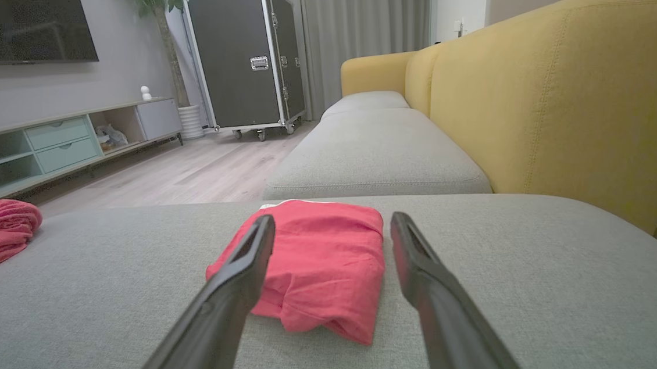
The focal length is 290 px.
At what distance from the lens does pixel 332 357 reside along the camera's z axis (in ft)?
0.711

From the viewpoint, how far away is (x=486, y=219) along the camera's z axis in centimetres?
38.6

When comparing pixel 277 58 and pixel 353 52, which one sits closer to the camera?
pixel 277 58

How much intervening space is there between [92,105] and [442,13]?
10.374 ft

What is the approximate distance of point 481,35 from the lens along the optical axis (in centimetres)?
89.5

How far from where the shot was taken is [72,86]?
2.276 metres

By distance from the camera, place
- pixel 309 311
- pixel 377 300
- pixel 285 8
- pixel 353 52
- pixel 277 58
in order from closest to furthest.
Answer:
pixel 309 311 < pixel 377 300 < pixel 277 58 < pixel 285 8 < pixel 353 52

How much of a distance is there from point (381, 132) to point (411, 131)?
0.109m

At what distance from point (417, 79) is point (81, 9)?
267.8 cm

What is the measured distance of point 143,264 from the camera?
0.349 meters

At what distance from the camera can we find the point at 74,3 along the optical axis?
7.261 feet

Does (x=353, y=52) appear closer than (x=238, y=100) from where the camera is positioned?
No

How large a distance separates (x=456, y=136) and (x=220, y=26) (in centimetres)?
234.4

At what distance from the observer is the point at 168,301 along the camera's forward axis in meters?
0.285

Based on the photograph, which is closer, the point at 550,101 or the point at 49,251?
the point at 49,251

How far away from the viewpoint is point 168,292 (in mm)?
297

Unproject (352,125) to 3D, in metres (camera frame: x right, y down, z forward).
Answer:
(0.097, -0.239, 1.176)

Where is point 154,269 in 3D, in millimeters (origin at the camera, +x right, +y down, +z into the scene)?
(-208, 102, 337)

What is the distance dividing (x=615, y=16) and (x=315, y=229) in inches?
24.14

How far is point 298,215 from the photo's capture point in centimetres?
31.5

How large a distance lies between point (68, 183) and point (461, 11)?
10.309 feet

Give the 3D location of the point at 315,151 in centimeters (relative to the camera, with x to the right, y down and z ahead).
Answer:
(-3.9, -9.9, 86.6)

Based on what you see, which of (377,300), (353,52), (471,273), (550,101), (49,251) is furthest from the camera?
(353,52)
